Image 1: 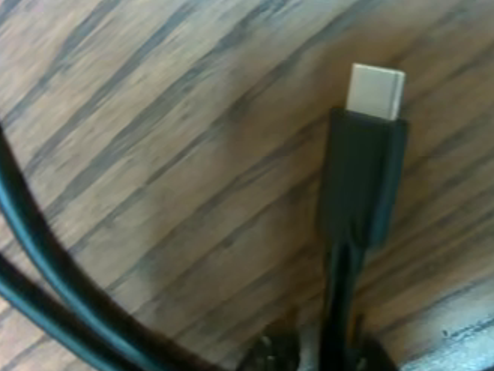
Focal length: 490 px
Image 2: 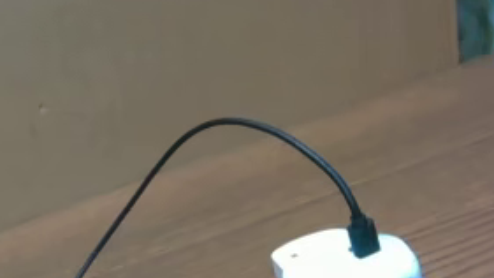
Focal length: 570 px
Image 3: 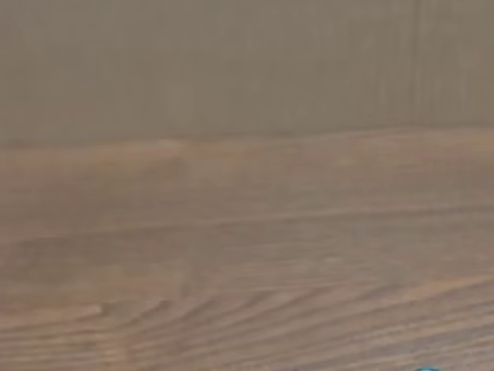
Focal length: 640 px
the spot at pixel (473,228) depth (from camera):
17.7 inches
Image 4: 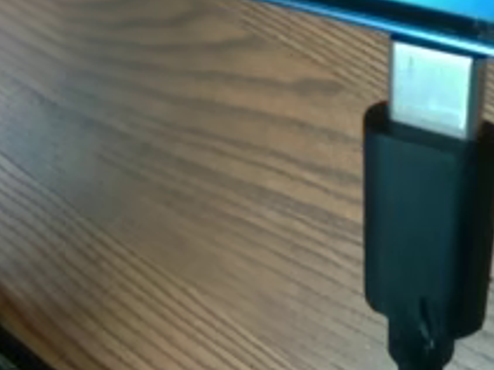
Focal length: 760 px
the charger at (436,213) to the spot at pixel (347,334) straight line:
9.8 inches
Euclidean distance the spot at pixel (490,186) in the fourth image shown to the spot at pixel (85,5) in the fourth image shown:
13.7 inches
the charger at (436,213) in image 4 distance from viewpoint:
3.2 inches
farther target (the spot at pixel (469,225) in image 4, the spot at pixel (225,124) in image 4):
The spot at pixel (225,124) in image 4
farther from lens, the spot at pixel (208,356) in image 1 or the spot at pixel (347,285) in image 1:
The spot at pixel (208,356) in image 1
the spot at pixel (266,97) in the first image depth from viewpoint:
3.4 inches
